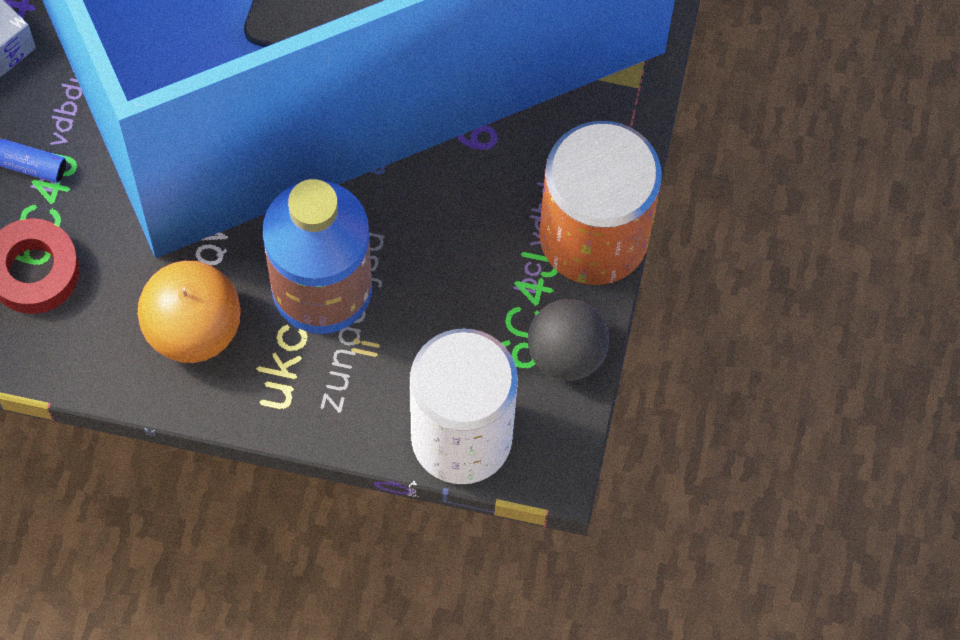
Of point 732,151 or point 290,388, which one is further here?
point 732,151

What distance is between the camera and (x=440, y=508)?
2.360m

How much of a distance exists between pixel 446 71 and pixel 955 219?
92.3 centimetres

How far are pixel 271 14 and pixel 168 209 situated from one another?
19.0cm

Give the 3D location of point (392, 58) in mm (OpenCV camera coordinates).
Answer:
(-55, -164, 1626)

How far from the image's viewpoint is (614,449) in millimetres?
2383

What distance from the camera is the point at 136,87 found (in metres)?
1.787

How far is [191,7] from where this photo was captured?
5.937ft

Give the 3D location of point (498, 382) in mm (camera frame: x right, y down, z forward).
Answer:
(11, 38, 1591)

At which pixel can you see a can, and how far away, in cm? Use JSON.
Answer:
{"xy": [462, 405], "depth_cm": 158.6}

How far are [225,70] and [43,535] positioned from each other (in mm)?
896

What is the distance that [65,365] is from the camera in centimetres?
171.9

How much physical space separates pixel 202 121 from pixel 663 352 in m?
0.906

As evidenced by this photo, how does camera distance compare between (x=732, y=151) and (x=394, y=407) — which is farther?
(x=732, y=151)

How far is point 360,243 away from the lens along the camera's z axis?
1.640 meters

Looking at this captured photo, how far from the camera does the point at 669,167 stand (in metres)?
2.482

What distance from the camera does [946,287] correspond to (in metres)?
2.444

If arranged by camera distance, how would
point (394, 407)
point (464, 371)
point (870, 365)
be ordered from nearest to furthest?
point (464, 371), point (394, 407), point (870, 365)
